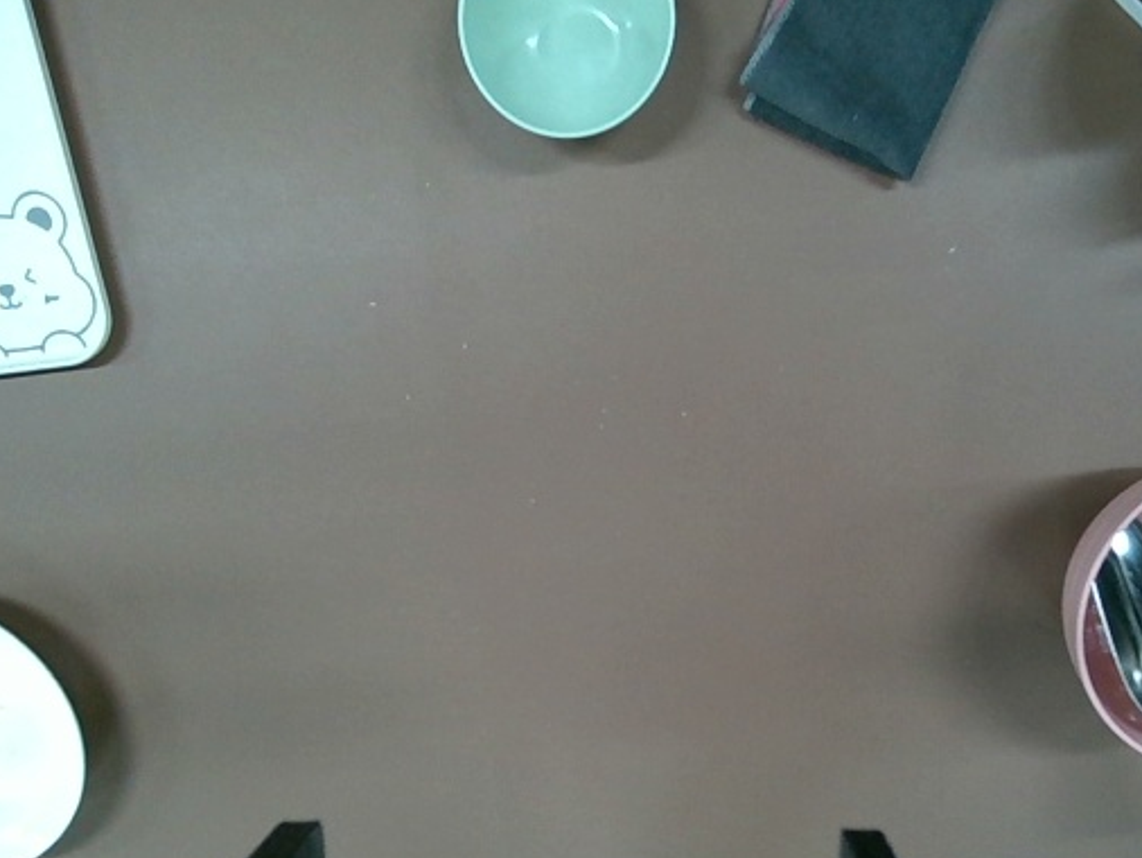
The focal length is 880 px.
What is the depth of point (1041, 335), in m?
0.56
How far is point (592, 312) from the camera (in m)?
0.57
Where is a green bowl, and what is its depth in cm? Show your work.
Location: (567, 57)
Endpoints: (466, 60), (666, 60)
Apparent size = 666 - 466 = 200 px
Real size ≈ 11.7 cm
Distance from the camera = focal length · real size / apparent size = 880 · 11.7 / 200 = 51.5 cm
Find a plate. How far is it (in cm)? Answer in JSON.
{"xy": [1, 746], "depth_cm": 65.2}
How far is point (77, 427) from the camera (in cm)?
60.3
